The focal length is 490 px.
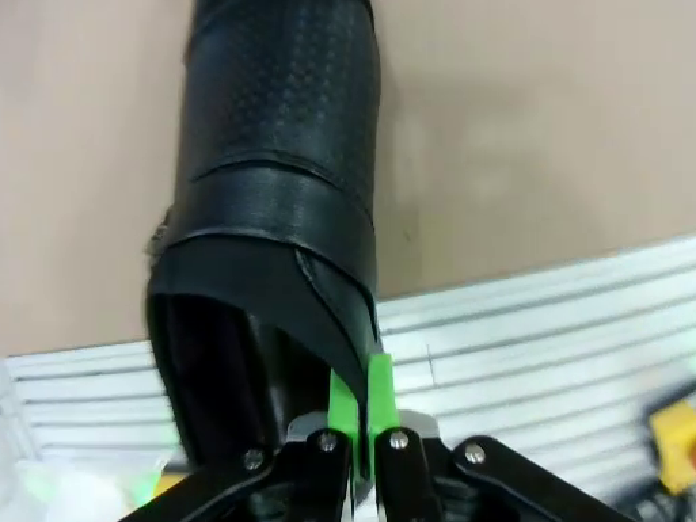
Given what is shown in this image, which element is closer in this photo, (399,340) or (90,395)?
(399,340)

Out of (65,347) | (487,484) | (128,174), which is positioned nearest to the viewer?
(487,484)

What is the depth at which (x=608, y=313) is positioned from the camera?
392 millimetres

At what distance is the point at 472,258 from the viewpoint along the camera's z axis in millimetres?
250

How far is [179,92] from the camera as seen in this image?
0.786 ft

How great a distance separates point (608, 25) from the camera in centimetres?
21.1

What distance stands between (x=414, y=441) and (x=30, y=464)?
2.032ft

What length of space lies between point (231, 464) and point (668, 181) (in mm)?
255

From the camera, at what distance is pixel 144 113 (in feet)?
0.799

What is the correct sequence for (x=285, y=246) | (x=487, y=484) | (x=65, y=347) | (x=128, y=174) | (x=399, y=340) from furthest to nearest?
(x=399, y=340) → (x=65, y=347) → (x=128, y=174) → (x=285, y=246) → (x=487, y=484)

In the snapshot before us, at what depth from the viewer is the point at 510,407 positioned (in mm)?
425

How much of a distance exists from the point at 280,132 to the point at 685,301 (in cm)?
42.2

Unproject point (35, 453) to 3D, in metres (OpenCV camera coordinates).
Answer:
(-0.396, 0.247, 0.505)

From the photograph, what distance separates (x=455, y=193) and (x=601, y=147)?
0.273 feet

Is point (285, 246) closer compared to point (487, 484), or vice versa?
point (487, 484)

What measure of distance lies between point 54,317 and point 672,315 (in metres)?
0.503

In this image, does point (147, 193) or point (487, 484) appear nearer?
point (487, 484)

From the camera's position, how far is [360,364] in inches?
4.95

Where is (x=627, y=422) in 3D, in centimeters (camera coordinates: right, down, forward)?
(27.8, 16.4, 42.0)

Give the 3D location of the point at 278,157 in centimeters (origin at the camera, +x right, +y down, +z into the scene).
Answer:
(-1.9, -2.8, 13.0)

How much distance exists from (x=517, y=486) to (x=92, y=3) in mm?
298

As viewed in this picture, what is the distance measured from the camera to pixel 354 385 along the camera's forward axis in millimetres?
124

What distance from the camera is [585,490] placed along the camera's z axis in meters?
0.446
